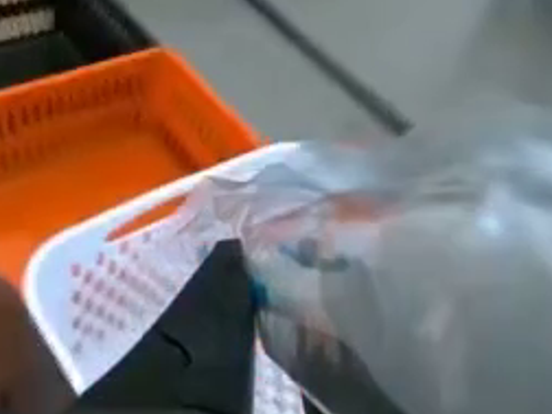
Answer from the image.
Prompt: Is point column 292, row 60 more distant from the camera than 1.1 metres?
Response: yes

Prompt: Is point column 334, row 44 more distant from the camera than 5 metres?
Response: no

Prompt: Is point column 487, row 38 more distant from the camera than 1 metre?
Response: yes

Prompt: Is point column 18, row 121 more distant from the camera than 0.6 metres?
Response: no

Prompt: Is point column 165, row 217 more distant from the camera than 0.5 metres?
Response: no

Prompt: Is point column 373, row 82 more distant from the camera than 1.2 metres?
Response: yes

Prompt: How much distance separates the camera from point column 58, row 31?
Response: roughly 0.45 metres

